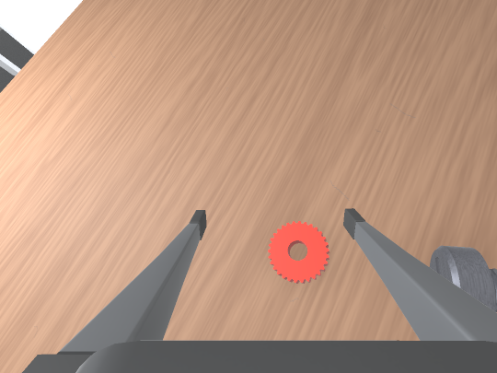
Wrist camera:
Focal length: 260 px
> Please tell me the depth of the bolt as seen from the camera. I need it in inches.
4.4
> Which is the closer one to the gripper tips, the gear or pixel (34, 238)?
gear
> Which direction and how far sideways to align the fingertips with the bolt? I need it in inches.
right 3.3
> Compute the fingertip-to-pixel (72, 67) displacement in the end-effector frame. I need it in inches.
left 10.7, then up 4.4, then forward 10.1
